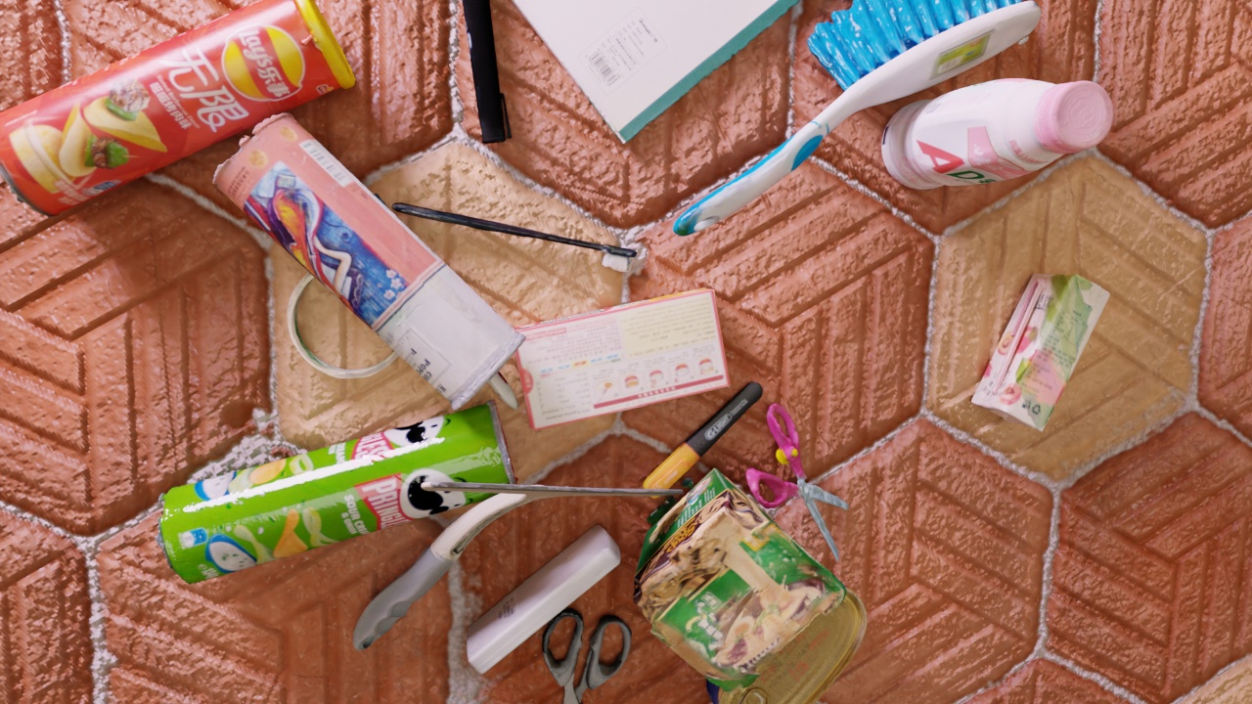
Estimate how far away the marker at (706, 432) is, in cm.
70.4
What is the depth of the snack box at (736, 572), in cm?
66.8
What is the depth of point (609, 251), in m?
0.648
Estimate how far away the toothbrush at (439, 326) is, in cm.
65.5
